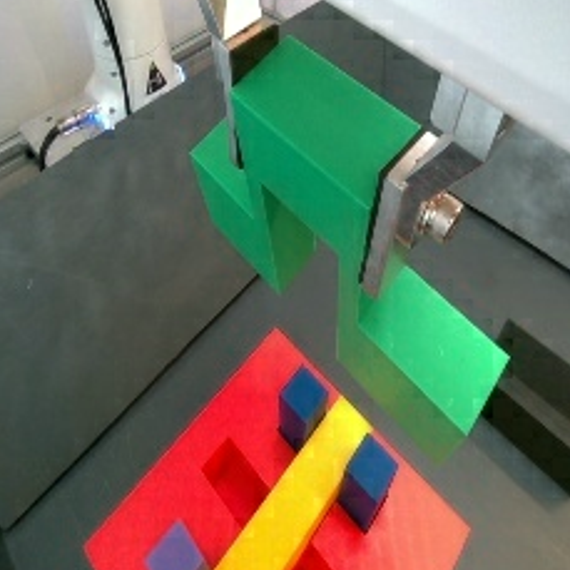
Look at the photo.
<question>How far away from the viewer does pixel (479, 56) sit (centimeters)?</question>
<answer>6.4 cm</answer>
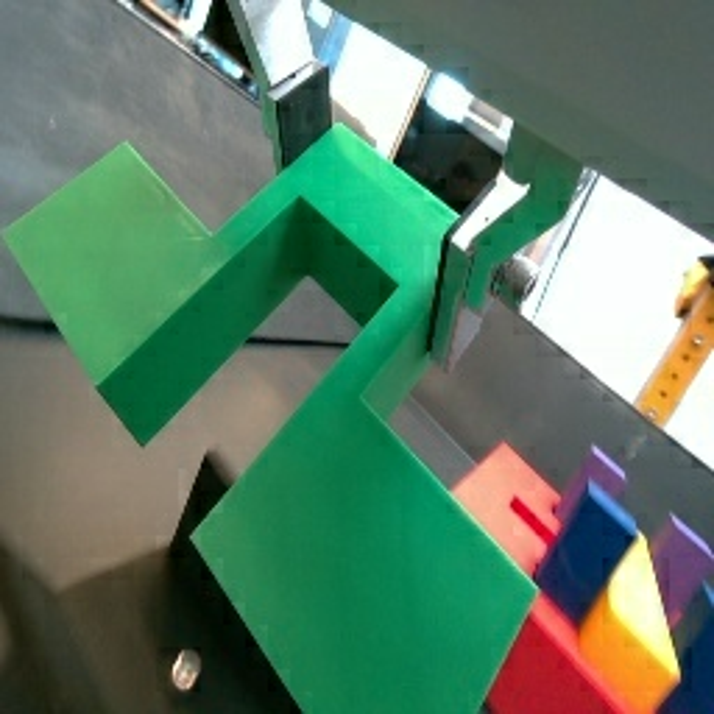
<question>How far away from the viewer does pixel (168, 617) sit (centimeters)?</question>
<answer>17.8 cm</answer>
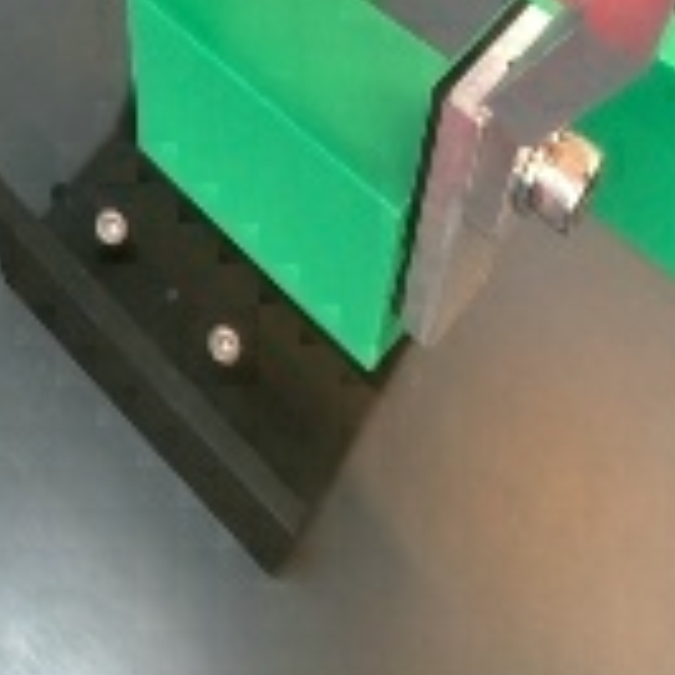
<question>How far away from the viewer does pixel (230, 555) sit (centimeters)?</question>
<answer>25.3 cm</answer>
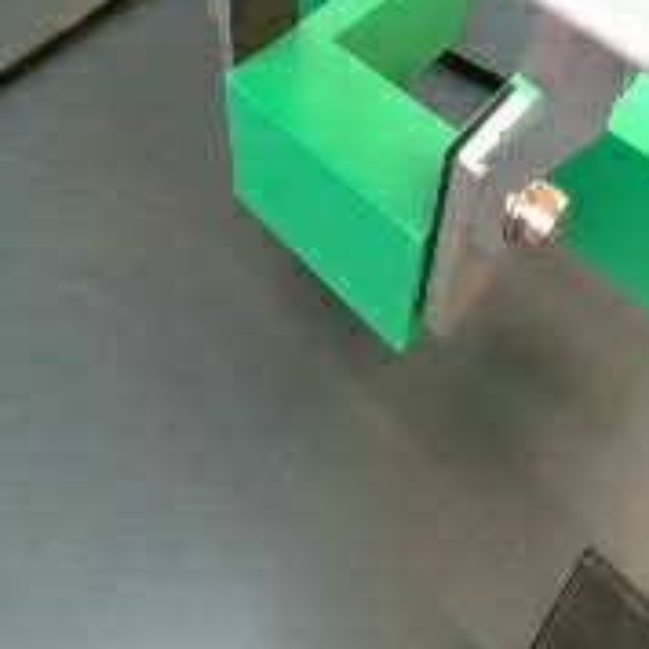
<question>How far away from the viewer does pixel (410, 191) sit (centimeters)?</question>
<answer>13.3 cm</answer>
